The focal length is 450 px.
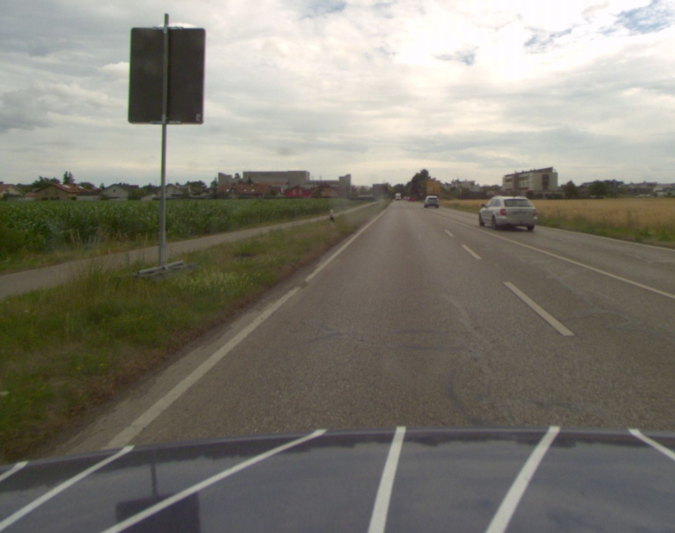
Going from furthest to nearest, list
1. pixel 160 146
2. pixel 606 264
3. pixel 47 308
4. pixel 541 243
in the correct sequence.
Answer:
pixel 541 243 > pixel 606 264 > pixel 160 146 > pixel 47 308

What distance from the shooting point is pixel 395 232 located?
20.1 metres

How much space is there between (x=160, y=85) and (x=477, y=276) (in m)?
6.65

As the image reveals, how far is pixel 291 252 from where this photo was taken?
471 inches

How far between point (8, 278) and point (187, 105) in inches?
251

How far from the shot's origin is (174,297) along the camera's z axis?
700 centimetres

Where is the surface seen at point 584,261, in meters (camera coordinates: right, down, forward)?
(6.10, -0.10, 10.47)

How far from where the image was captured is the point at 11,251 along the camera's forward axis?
1324 centimetres

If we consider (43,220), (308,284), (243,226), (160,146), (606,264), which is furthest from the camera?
(243,226)

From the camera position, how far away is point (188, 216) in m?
23.1

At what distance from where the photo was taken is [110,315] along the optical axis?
5922 mm

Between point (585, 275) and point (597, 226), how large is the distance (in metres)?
10.6

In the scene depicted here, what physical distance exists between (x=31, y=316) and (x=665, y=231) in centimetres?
1649

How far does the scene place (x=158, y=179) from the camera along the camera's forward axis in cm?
766

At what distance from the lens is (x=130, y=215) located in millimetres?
18984

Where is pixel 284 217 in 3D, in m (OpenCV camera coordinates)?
(-3.76, -3.88, 35.79)

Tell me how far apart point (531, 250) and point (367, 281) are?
246 inches

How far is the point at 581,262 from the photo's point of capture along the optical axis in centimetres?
1017

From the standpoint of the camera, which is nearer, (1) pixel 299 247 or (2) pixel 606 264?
(2) pixel 606 264

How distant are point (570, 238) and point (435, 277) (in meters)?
9.63

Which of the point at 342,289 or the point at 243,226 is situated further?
the point at 243,226

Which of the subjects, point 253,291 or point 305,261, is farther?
point 305,261

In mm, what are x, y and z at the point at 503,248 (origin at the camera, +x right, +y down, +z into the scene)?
(5016, -508, 12995)
